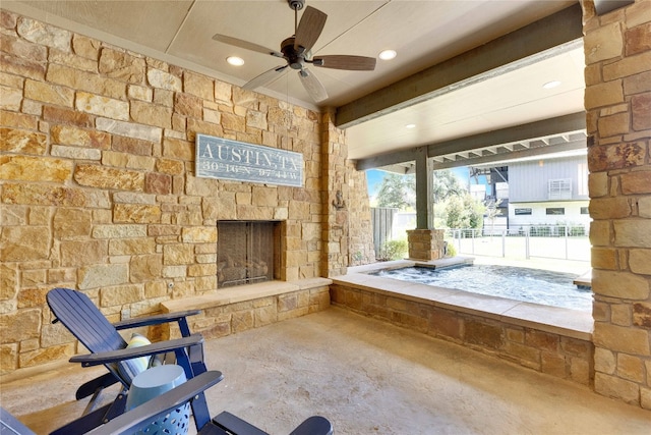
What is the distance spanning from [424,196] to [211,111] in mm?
4956

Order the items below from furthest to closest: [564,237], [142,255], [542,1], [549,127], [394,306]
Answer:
1. [564,237]
2. [549,127]
3. [394,306]
4. [142,255]
5. [542,1]

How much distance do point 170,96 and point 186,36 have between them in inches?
25.6

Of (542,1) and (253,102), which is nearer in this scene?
(542,1)

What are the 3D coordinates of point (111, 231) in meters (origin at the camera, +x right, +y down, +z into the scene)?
(-1.99, 0.13, 2.67)

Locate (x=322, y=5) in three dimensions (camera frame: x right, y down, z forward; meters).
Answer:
(-0.02, -1.68, 2.29)

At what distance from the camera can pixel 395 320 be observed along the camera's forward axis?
134 inches

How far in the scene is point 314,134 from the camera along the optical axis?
4328 millimetres

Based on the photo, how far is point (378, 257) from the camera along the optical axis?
28.8ft

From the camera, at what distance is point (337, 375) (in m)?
2.31

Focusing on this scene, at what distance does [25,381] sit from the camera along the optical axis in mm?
2205

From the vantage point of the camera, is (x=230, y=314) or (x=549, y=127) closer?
(x=230, y=314)

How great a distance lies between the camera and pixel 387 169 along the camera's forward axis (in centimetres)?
877

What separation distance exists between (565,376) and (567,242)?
6873 millimetres

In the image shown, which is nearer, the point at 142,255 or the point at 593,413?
the point at 593,413

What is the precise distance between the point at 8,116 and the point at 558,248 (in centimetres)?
1072

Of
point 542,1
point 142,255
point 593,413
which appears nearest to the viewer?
point 593,413

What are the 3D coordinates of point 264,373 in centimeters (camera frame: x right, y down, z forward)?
(-49, 127, 235)

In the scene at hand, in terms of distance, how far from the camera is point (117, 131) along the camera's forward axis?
2725 millimetres

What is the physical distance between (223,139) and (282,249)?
1.61m

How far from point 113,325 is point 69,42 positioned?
246cm

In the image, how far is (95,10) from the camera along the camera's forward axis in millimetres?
2352

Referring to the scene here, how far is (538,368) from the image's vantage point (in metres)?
2.33
